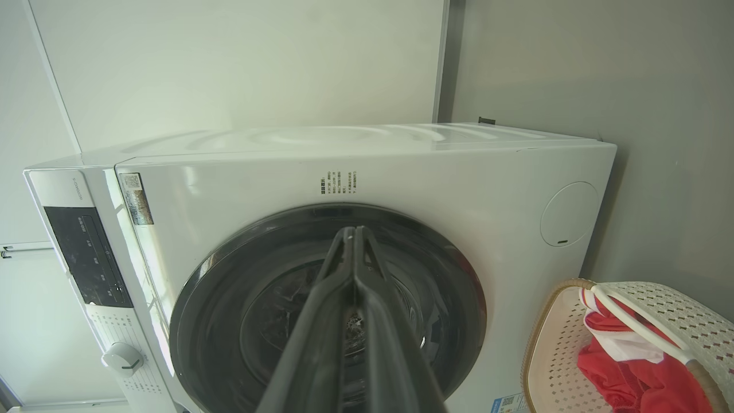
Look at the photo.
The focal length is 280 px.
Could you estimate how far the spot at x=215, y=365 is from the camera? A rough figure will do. Roughly 438 millimetres from the viewpoint.
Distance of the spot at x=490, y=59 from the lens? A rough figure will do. 787 millimetres from the camera.
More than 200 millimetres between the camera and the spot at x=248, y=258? Yep.
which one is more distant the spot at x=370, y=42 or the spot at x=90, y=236 The spot at x=370, y=42 is farther.
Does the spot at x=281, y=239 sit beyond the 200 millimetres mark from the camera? Yep.
